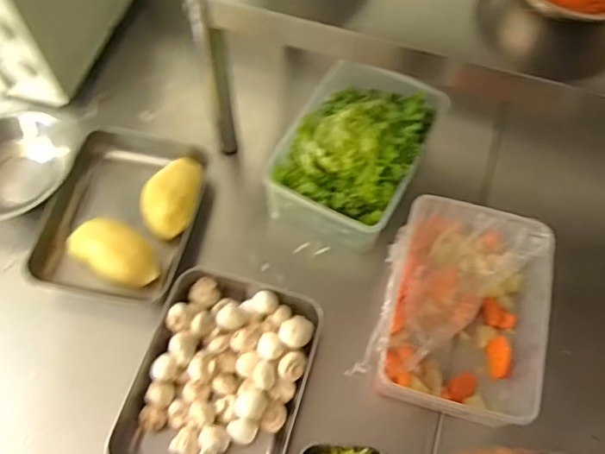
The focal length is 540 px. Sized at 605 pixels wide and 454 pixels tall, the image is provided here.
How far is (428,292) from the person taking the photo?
715mm

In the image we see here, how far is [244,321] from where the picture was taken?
0.682 m

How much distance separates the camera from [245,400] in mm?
643

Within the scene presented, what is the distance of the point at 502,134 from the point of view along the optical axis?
854 mm

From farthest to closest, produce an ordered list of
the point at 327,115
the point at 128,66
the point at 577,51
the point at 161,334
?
the point at 128,66 > the point at 327,115 > the point at 161,334 > the point at 577,51

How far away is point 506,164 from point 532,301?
26.0cm

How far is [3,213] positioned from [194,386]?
16.07 inches

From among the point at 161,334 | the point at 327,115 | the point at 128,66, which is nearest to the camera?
the point at 161,334

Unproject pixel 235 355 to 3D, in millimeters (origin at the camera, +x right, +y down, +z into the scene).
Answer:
(-83, 159, 677)

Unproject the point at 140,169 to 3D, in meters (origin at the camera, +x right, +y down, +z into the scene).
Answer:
(-0.271, -0.096, 0.913)

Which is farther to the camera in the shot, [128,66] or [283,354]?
[128,66]

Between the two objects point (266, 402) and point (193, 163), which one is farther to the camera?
point (193, 163)

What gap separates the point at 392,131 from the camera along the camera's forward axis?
77.1cm

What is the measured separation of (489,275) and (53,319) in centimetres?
76.8

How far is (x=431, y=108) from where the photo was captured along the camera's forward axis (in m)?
0.784

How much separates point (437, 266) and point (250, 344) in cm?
26.4

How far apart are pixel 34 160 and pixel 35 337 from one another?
36.9 centimetres

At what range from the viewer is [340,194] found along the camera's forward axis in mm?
745

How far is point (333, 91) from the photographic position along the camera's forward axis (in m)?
0.855

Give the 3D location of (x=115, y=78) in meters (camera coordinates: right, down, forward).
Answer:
(-0.329, -0.262, 0.960)

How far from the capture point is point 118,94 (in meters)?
0.975

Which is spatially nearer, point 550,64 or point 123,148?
point 550,64

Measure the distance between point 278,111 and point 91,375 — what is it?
0.728 m
